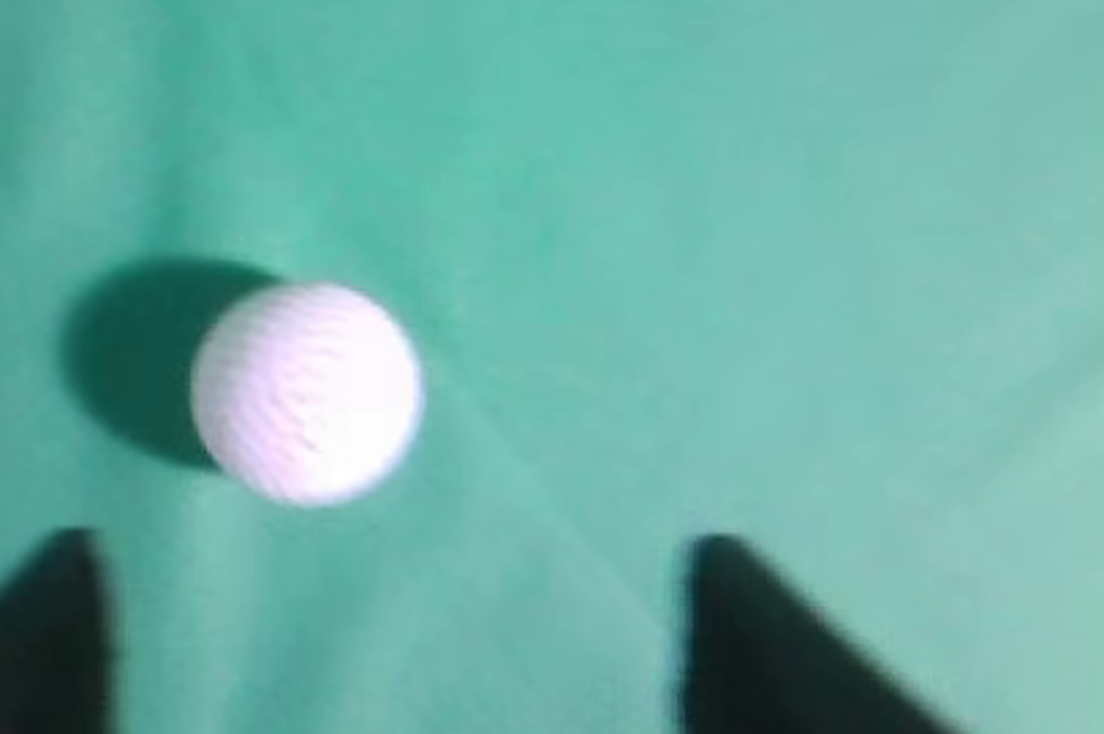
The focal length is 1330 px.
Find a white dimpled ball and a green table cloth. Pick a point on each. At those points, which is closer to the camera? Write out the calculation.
White dimpled ball: at (303, 373), depth ≈ 21.1 cm
Green table cloth: at (727, 20), depth ≈ 25.4 cm
Comparison: 21.1 < 25.4
Closer to the camera: white dimpled ball
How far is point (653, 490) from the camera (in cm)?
25.1
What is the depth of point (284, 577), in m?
0.244
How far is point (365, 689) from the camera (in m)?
0.245
